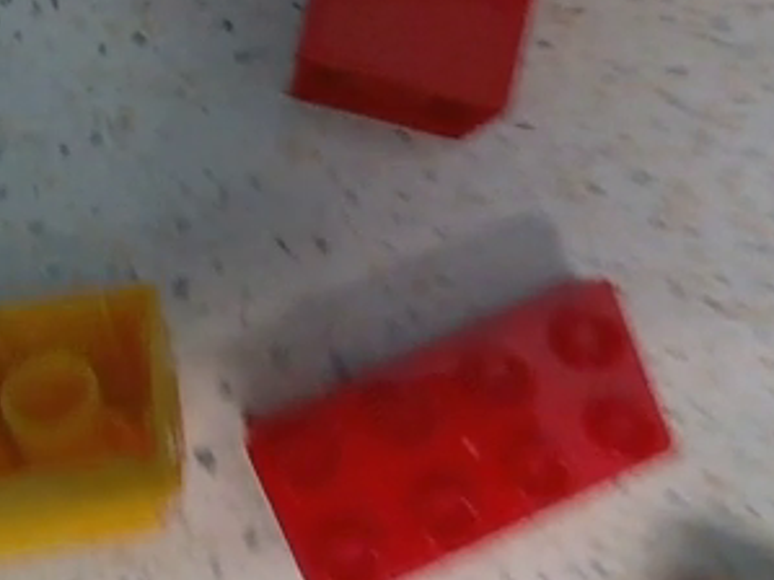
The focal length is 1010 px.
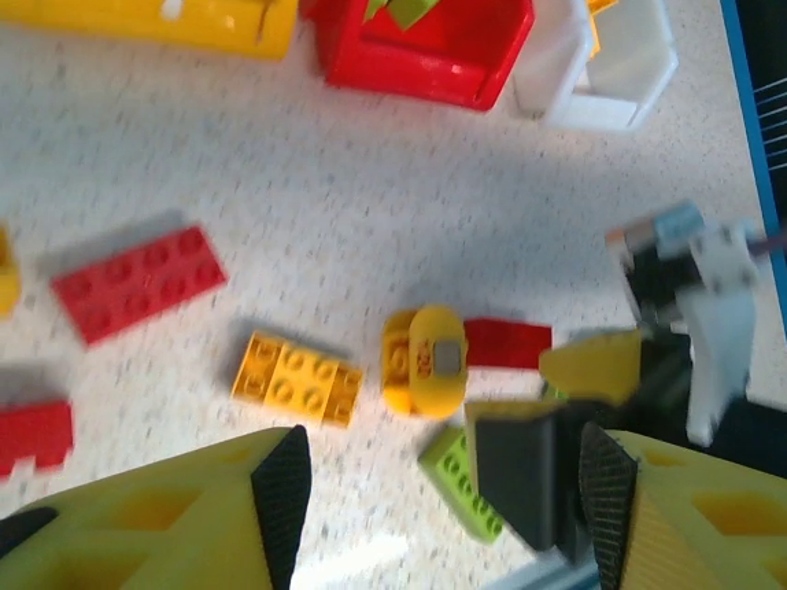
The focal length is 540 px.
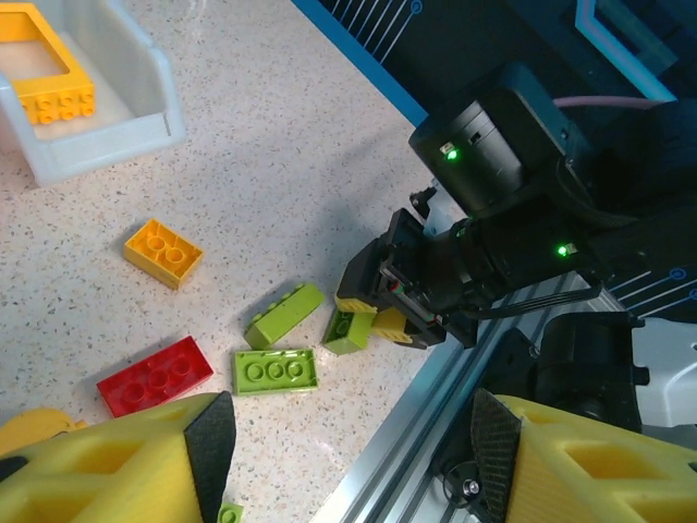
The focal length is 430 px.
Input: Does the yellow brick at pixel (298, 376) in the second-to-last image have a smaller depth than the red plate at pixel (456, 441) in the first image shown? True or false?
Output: false
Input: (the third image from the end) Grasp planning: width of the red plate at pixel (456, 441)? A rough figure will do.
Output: roughly 0.03 meters
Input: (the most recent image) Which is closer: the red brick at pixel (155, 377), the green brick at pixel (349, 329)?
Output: the red brick
